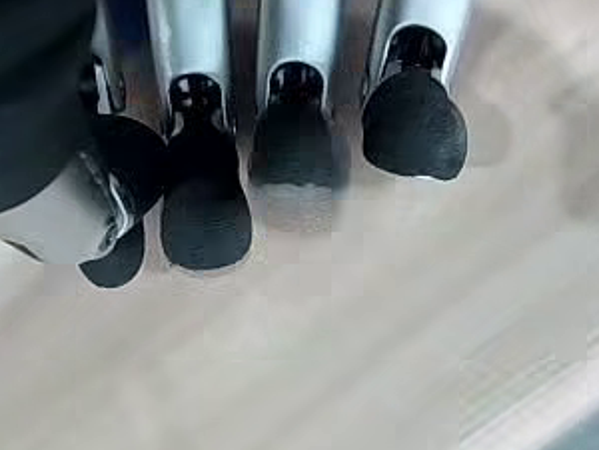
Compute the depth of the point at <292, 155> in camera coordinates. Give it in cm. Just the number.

12.0

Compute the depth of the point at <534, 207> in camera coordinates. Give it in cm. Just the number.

14.0

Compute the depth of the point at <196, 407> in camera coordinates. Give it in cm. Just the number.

12.9

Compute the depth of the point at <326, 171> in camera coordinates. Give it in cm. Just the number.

12.2

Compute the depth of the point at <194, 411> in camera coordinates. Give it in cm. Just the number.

12.9

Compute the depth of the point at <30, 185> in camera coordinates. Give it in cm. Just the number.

7.6

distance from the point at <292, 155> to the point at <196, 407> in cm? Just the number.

5.5

